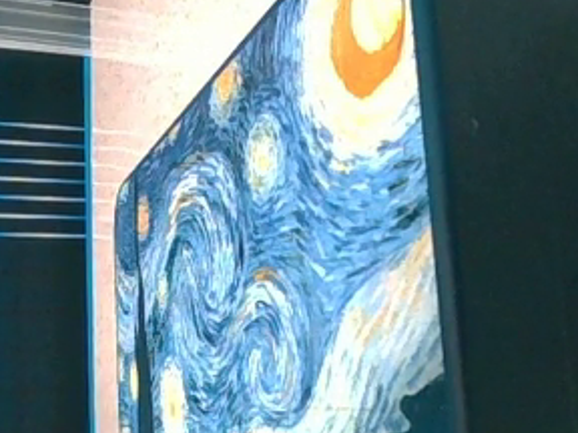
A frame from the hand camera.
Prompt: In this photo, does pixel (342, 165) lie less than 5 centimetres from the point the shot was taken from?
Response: no

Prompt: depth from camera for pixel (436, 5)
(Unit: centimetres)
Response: 9.1 centimetres

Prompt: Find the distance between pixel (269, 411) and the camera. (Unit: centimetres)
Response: 13.0 centimetres

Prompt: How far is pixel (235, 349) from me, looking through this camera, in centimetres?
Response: 14.4 centimetres

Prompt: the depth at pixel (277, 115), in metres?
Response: 0.127 metres

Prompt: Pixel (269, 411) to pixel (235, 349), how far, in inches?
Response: 0.7 inches

